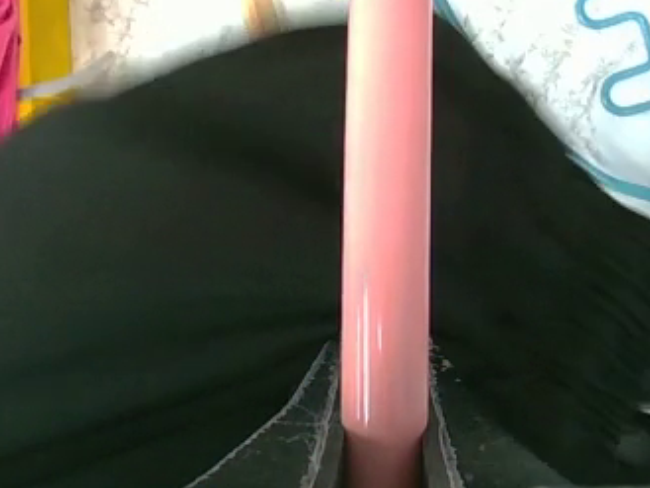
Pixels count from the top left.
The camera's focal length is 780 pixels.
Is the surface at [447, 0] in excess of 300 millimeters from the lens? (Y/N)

Y

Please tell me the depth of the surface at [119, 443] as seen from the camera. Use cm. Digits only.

17.1

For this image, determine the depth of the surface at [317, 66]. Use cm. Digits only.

19.4

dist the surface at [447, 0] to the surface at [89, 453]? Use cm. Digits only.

37.8

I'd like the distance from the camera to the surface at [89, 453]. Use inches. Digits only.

6.7

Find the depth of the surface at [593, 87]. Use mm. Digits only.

417

